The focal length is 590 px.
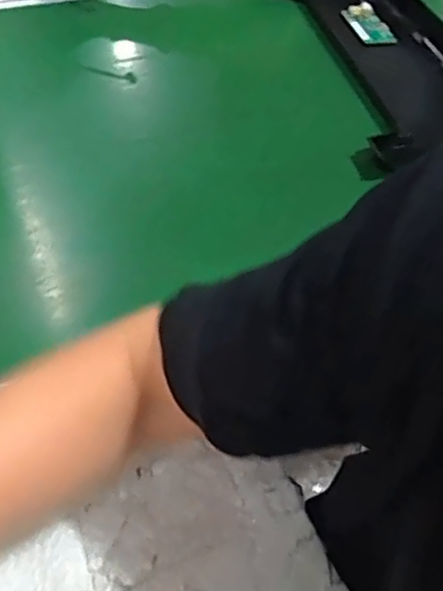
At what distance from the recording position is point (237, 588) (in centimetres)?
35.5

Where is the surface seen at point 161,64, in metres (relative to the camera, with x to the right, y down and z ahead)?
(-0.077, -0.296, 0.721)

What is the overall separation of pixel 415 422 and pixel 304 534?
0.163 m

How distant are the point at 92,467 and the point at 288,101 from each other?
0.531 meters

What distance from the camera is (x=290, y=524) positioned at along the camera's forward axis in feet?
1.252

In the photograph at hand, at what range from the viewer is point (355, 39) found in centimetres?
80.1

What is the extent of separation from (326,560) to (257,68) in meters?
0.577

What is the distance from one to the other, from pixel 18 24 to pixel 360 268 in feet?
2.348

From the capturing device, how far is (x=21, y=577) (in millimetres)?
350

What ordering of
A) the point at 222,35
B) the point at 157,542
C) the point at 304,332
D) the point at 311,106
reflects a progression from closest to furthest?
the point at 304,332 → the point at 157,542 → the point at 311,106 → the point at 222,35

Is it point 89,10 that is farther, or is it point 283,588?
point 89,10

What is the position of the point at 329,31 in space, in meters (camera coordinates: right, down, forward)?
(0.152, -0.370, 0.797)

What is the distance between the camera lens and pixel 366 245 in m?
0.247

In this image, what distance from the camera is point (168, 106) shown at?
2.343 feet

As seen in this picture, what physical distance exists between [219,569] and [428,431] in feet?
0.569

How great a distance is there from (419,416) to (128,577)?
0.203 m

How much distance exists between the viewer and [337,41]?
2.570ft

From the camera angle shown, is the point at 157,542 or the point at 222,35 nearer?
the point at 157,542

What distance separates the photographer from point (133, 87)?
0.705m

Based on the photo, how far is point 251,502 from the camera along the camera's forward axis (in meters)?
0.386

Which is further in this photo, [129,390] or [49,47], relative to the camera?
[49,47]

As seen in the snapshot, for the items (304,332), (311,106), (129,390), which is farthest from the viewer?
(311,106)

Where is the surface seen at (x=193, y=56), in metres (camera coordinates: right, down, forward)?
(-0.038, -0.322, 0.758)
